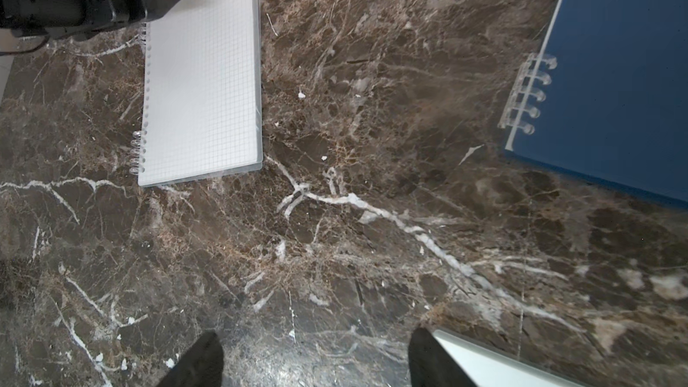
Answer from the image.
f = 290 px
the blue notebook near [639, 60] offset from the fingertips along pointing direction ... 10.3 centimetres
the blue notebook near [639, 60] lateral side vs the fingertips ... right
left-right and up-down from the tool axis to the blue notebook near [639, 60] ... right 17.2 centimetres, up 7.3 centimetres
